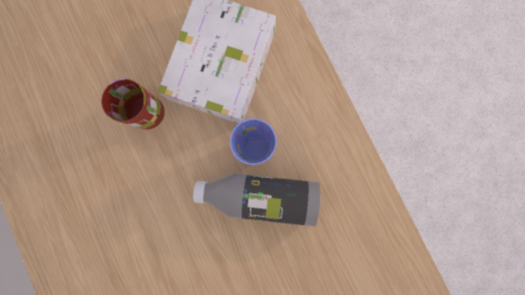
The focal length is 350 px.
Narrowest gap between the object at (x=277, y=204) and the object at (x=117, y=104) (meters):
0.104
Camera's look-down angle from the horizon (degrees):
85
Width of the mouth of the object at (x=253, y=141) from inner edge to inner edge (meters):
0.054
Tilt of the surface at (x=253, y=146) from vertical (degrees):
90
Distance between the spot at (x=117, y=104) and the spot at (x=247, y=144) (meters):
0.186
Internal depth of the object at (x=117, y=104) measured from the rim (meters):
0.083
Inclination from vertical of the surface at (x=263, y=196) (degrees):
82
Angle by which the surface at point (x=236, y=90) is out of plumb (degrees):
90
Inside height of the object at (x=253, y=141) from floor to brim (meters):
0.082
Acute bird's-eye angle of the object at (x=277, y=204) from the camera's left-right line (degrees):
6
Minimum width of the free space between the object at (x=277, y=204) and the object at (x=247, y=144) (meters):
0.019
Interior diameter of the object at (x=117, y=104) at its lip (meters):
0.053
